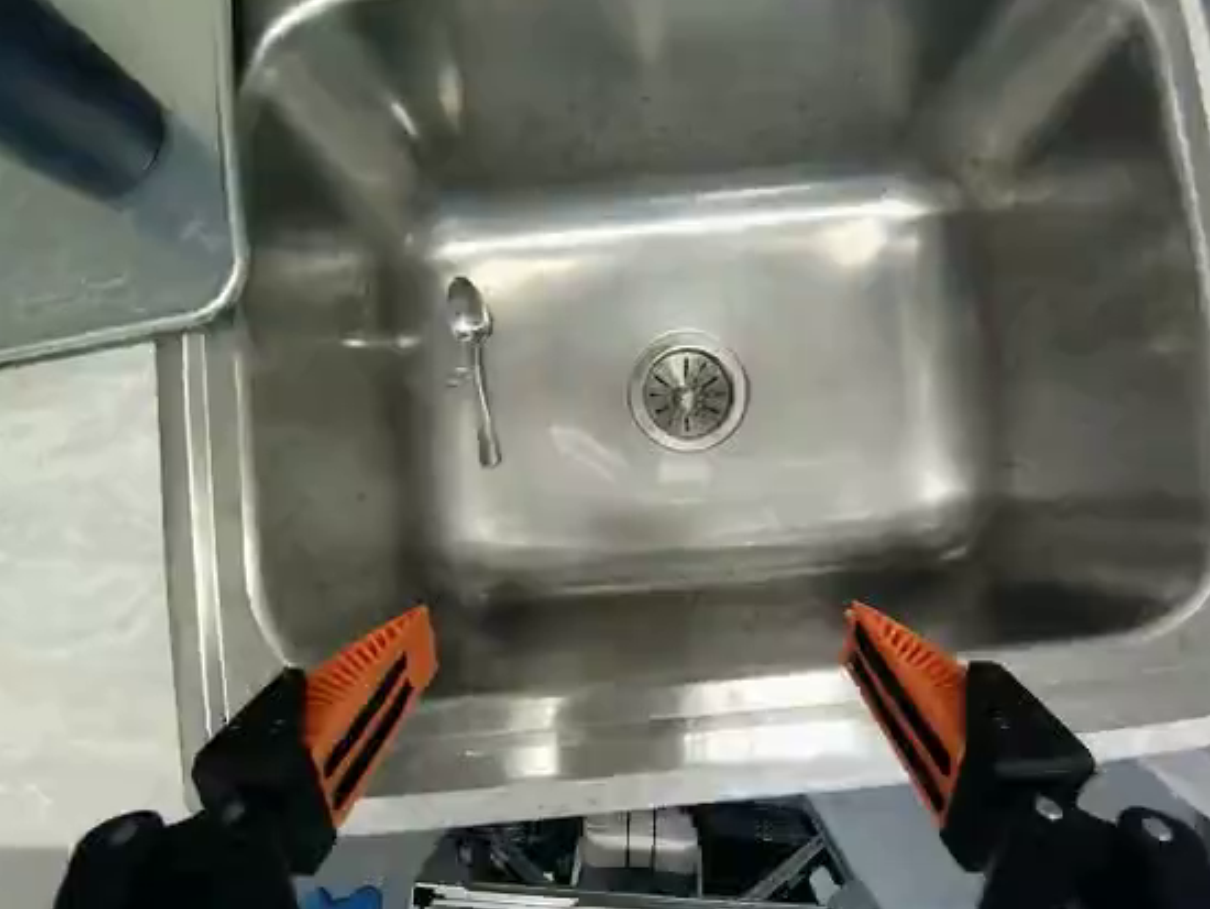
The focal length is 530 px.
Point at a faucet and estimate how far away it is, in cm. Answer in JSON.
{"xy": [469, 315], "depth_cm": 47.9}
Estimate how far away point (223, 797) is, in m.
0.101
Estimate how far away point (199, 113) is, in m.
0.291
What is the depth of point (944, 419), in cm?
45.1
